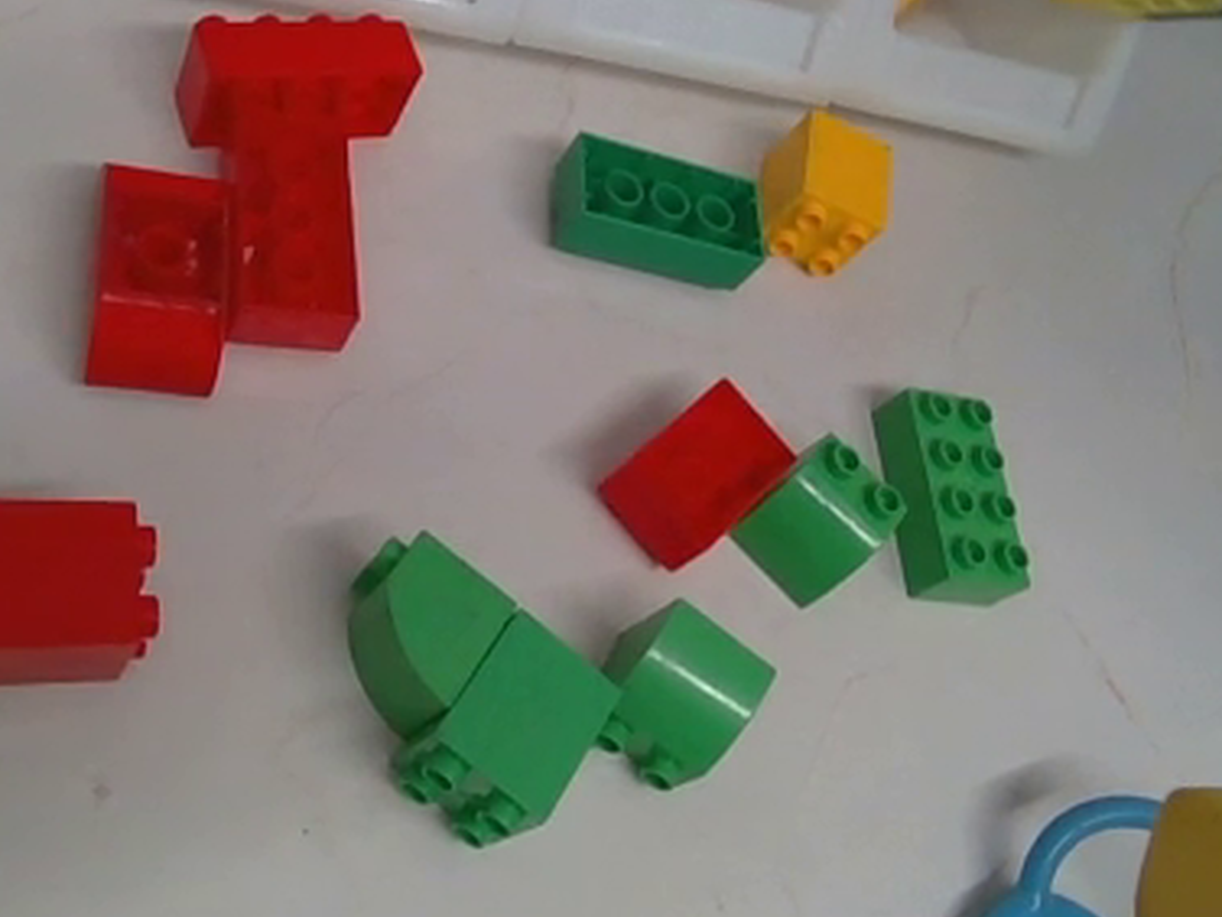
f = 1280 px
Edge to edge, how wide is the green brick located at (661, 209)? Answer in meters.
I'd say 0.038 metres.
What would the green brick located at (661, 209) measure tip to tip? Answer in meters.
0.069 metres or so.
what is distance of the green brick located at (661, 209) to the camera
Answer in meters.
0.387 metres.
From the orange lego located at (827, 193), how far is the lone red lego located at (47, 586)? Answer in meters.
They're about 0.269 metres apart.
